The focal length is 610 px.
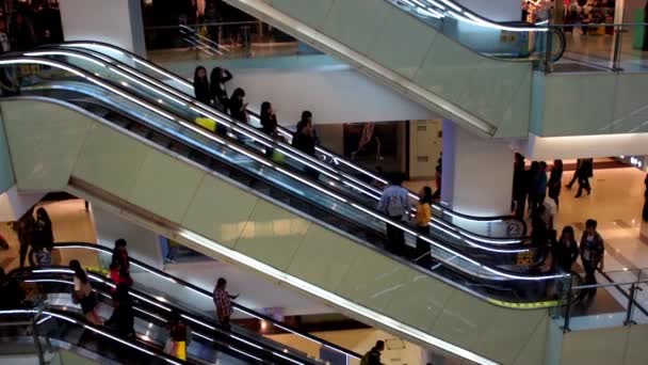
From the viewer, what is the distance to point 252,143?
9.68 metres

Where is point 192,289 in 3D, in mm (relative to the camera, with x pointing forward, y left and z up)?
(11109, 2384, -1940)

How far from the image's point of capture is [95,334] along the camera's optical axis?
8.48 metres

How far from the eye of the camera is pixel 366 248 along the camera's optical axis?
8.77m

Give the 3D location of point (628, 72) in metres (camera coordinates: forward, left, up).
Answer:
(9.25, -4.59, 1.66)

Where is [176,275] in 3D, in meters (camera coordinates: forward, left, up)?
(11.53, 2.78, -1.75)

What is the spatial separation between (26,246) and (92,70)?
437 cm

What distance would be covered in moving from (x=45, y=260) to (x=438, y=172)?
8803 millimetres

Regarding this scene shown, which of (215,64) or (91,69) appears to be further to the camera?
(215,64)

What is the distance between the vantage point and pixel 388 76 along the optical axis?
966 cm

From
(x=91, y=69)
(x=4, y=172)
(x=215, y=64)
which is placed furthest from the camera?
(x=215, y=64)

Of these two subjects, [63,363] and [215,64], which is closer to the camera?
[63,363]

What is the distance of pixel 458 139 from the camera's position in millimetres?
11930

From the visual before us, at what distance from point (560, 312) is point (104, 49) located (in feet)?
27.7

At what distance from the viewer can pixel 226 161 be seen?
8.87m

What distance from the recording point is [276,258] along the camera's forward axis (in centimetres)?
877

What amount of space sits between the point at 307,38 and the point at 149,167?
3.21 meters

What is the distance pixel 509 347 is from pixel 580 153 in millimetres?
3350

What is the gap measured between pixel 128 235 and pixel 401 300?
5.37m

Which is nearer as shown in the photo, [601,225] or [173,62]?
[173,62]

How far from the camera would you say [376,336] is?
15.3 metres

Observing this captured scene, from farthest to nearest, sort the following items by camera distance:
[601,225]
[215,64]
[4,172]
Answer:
[601,225] → [215,64] → [4,172]

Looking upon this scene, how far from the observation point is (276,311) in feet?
38.8
